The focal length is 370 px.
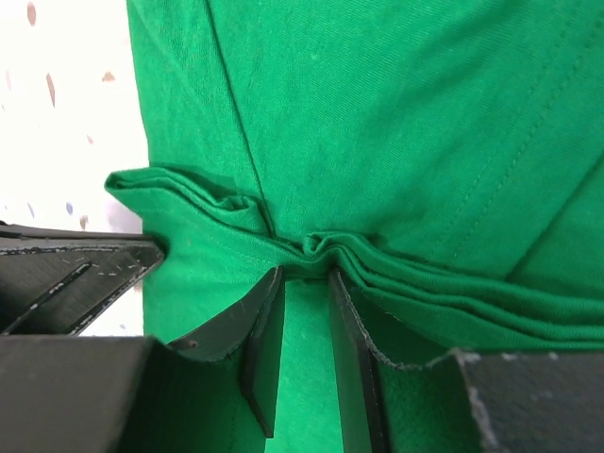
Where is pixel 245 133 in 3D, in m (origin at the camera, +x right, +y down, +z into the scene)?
(-0.026, -0.040, 0.149)

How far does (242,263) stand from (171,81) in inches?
3.53

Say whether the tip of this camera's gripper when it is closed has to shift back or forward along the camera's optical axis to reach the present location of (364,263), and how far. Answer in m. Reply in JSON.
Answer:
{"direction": "back", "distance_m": 0.023}

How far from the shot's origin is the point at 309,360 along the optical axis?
0.164 m

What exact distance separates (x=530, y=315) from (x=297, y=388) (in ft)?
0.361

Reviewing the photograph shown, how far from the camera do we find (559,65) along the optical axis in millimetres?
86

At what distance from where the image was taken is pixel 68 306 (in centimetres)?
19.2

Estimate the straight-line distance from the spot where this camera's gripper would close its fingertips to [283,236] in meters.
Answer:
0.019

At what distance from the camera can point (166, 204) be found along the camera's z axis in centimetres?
18.6

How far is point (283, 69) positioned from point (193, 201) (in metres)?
0.074

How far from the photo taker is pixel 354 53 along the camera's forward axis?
0.371ft

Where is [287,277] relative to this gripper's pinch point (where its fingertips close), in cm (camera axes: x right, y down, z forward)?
(-0.8, 0.1, 0.3)

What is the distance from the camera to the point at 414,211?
0.117 metres

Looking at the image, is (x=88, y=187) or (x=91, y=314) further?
(x=88, y=187)

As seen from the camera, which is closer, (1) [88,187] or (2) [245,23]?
(2) [245,23]

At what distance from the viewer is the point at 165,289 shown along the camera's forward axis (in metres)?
0.223

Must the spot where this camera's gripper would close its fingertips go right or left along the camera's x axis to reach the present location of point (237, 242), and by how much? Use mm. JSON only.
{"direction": "left", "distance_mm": 29}

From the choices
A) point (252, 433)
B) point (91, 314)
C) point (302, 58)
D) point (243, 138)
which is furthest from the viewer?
point (91, 314)

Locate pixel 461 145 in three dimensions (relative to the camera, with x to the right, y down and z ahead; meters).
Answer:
(0.042, -0.024, 0.103)

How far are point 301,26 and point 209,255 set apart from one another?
0.110m

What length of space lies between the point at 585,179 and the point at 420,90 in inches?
1.87

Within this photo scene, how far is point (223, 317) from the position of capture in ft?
0.308

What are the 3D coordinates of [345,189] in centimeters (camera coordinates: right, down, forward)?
(1.2, -1.5, 12.7)

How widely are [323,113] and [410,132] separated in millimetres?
32

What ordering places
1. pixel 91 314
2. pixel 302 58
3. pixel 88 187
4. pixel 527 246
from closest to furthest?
pixel 527 246 < pixel 302 58 < pixel 91 314 < pixel 88 187

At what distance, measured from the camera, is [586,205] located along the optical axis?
91mm
